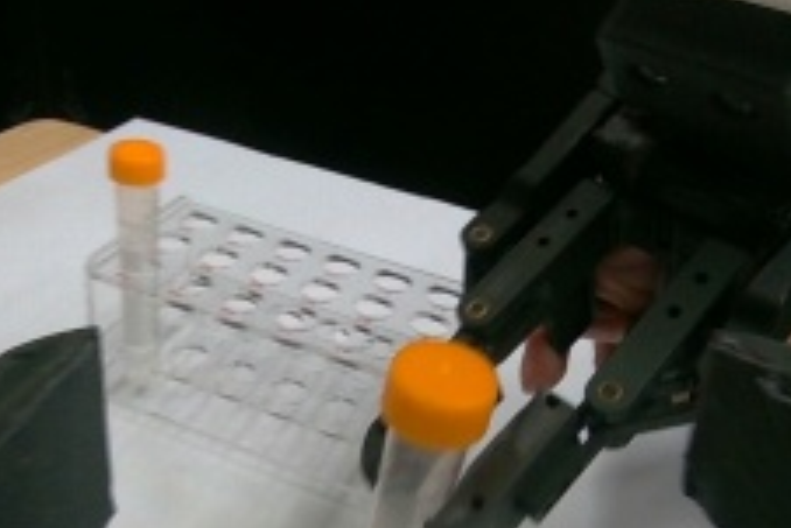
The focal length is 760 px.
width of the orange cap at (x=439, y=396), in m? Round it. 0.02 m
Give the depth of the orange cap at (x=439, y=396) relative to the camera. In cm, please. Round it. 14 cm
